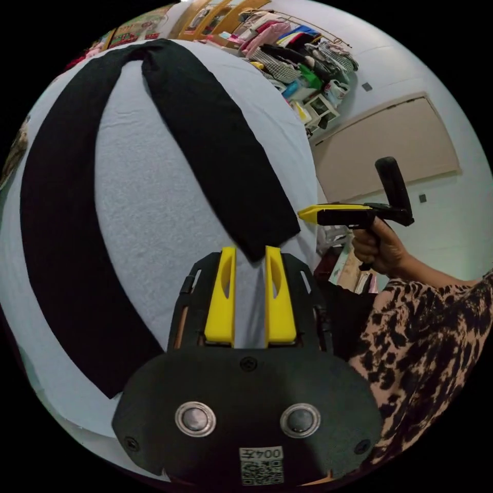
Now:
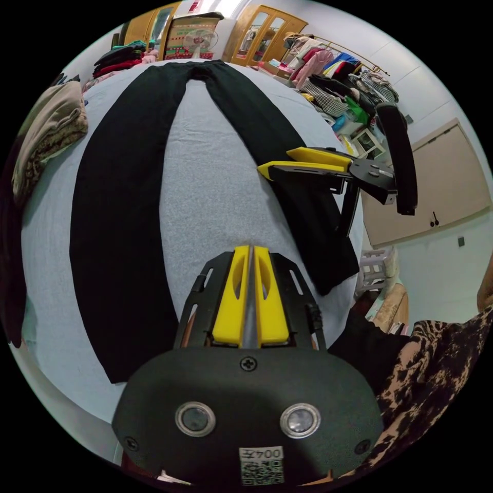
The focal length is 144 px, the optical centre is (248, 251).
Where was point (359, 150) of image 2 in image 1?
[312, 114]
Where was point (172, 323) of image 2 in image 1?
[137, 322]
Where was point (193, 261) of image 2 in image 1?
[139, 252]
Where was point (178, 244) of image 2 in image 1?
[120, 237]
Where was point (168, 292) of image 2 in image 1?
[123, 291]
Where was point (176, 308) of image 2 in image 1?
[136, 306]
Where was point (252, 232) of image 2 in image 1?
[195, 207]
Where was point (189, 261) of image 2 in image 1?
[135, 253]
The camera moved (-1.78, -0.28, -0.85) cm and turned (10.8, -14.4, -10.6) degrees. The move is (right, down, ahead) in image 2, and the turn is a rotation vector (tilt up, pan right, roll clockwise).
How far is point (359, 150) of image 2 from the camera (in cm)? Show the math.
Same point in image 1: (312, 114)
Lens distortion: too large to triangulate
Depth by eye ≈ 117.7 cm
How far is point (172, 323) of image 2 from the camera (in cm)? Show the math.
Same point in image 1: (137, 322)
Lens distortion: too large to triangulate
Depth by eye ≈ 14.2 cm
